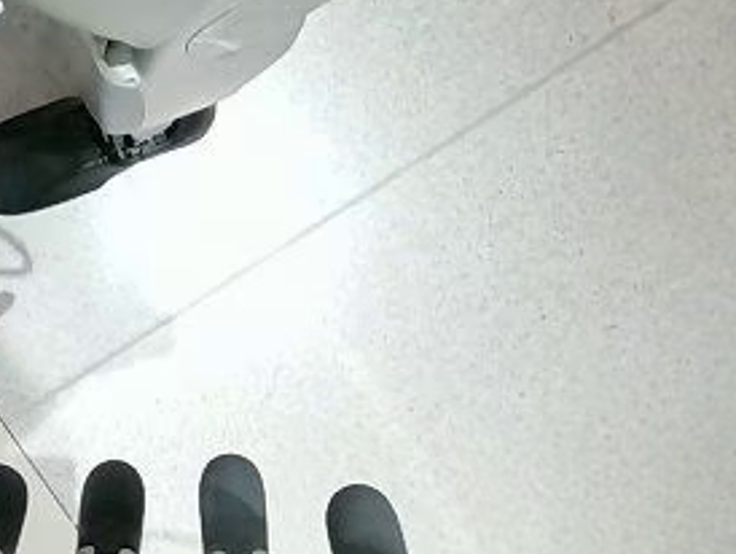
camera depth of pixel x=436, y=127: 60.3 cm
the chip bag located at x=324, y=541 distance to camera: no chip bag in this image
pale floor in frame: yes
